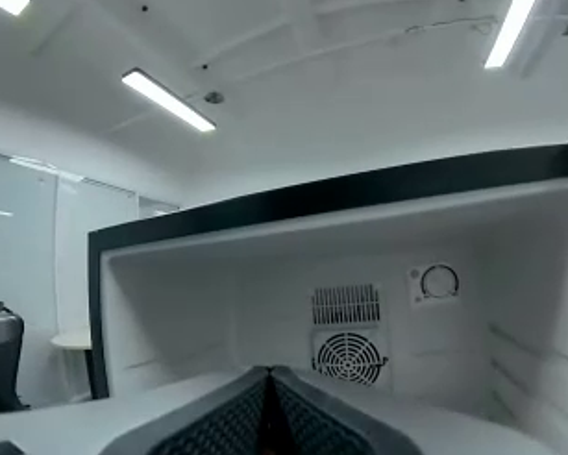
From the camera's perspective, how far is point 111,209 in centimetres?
308.3

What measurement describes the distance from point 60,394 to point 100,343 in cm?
297.1

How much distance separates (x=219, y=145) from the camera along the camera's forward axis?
14.047ft

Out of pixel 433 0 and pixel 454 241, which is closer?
pixel 454 241

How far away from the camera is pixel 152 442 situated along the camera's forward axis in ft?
0.170

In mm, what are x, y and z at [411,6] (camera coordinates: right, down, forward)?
(1359, -2342, 2394)

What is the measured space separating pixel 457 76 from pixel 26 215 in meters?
5.161

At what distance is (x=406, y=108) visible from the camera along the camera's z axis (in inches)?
130.83

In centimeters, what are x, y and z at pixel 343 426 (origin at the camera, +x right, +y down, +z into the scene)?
(1.6, 5.4, 6.6)

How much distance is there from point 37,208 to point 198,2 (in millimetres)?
2571

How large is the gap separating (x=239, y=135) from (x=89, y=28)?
8.128ft

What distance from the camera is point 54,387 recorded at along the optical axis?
1.922 metres

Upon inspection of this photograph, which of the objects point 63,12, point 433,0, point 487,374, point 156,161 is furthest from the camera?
point 156,161

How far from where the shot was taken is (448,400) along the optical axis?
294mm

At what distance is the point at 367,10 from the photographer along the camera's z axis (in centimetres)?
250.1

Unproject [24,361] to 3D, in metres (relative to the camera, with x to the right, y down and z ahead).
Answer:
(-2.270, 1.168, 1.753)

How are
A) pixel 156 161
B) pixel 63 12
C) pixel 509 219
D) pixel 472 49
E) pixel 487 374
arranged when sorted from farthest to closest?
1. pixel 156 161
2. pixel 472 49
3. pixel 63 12
4. pixel 487 374
5. pixel 509 219

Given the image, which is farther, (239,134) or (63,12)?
(239,134)

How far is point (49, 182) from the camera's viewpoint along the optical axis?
237.1cm

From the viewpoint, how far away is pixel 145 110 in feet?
11.176

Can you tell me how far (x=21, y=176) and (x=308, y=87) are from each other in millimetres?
3548

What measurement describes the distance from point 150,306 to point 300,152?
3.689 m

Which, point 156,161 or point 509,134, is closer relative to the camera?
point 509,134
